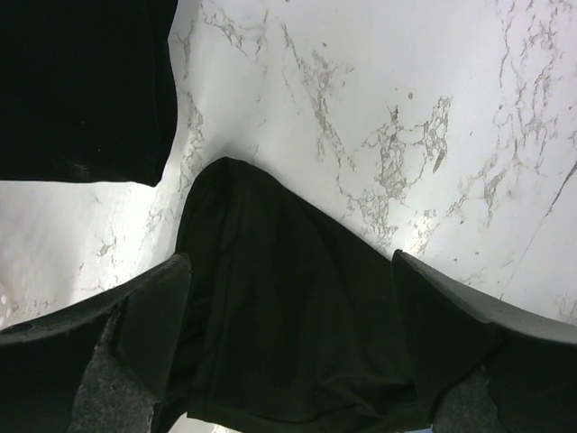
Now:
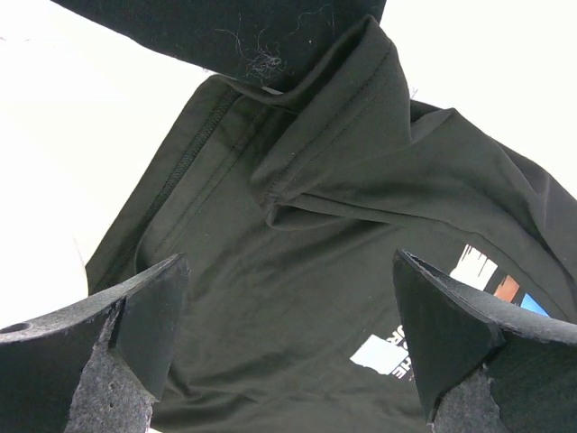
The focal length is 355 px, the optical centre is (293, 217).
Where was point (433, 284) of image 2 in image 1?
on the gripper
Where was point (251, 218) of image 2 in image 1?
hidden
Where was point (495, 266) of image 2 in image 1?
hidden
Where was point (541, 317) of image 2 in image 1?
on the gripper
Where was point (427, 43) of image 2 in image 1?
[251, 108]
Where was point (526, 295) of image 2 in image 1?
hidden
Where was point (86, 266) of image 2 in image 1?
hidden
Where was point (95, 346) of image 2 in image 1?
on the gripper
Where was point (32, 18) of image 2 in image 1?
out of view
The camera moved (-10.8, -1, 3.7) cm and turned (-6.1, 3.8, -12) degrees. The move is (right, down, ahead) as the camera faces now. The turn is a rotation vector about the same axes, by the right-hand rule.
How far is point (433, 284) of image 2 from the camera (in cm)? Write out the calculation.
Match in image 1: it moves with the camera, so can't triangulate
Estimated depth ≈ 10.7 cm
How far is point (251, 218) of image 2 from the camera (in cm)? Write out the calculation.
Match in image 1: hidden, so can't triangulate
Estimated depth ≈ 23.7 cm
